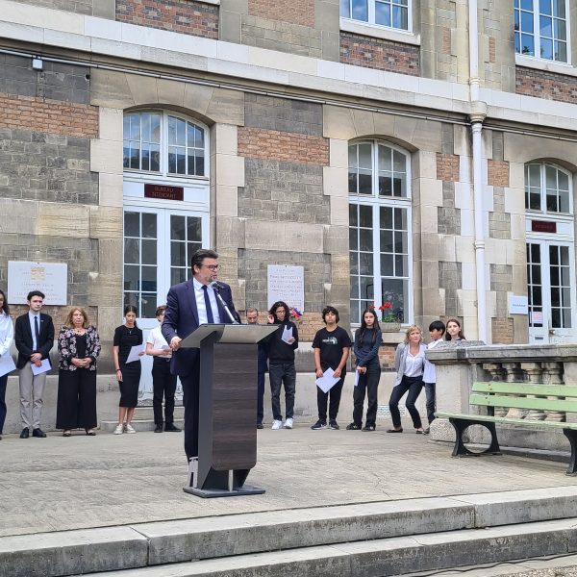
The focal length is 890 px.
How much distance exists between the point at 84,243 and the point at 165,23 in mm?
3645

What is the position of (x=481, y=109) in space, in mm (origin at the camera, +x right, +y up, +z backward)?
(3413, 3174, -15781)

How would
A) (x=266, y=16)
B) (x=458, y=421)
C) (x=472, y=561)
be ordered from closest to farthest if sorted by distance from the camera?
(x=472, y=561) → (x=458, y=421) → (x=266, y=16)

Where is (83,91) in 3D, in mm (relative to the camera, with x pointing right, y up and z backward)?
(-2938, 2814, -12758)

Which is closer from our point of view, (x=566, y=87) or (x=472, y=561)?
(x=472, y=561)

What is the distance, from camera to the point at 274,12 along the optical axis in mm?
14281

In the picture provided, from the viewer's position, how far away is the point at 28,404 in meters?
11.4

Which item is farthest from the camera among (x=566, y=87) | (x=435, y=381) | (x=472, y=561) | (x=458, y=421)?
(x=566, y=87)

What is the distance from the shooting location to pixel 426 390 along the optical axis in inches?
469

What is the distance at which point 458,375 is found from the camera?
32.8ft

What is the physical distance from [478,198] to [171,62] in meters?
5.93

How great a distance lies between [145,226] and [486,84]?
690cm

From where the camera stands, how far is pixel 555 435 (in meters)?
8.92

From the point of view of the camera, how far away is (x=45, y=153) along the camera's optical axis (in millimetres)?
12406

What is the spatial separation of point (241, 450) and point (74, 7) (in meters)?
8.66

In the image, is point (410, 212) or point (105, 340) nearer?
point (105, 340)

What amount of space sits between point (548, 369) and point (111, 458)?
14.6 feet

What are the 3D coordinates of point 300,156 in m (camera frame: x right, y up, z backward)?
(0.19, 2.13, -14.38)

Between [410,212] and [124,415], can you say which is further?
[410,212]

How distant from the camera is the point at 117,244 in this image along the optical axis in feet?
41.8

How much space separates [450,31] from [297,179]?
4395mm

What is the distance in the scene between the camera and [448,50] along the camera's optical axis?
16.0 m

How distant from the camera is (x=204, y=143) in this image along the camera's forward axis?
1403 centimetres
